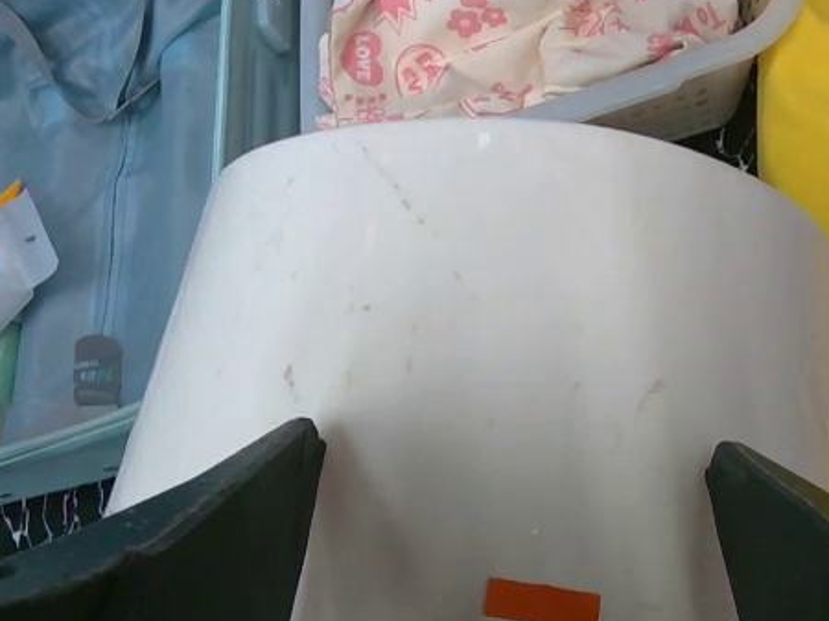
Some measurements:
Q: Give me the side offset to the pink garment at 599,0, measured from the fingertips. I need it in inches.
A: 1.6in right
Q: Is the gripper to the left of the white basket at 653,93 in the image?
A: Yes
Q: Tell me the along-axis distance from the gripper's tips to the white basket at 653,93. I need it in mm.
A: 225mm
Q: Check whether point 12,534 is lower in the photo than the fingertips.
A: Yes
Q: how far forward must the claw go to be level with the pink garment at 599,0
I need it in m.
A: 0.278m
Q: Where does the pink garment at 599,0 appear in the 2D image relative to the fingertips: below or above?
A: Above
